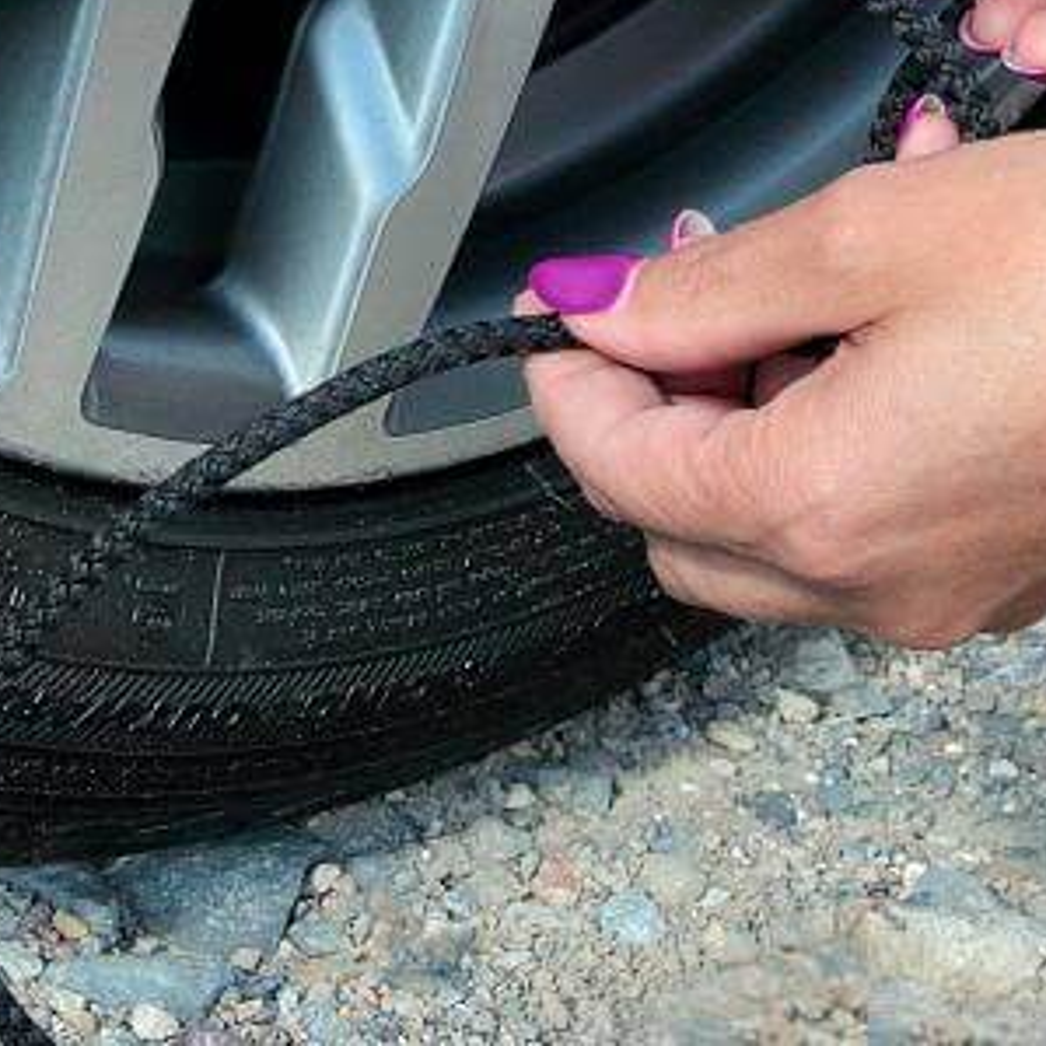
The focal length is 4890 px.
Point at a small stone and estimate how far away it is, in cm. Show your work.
Location: (218, 890)
Edge pixels: (124, 907), (327, 855)
Apparent span = √((327 − 124)² + (907 − 855)²) = 210 px
True span ≈ 5.0 cm
Distance = focal length × true span / apparent span = 4890 × 5.0 / 210 = 116.4 cm
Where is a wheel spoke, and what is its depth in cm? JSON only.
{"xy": [404, 103], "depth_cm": 108.6}
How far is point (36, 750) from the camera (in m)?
1.10
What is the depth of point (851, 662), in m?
1.27
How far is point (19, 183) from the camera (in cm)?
105.1
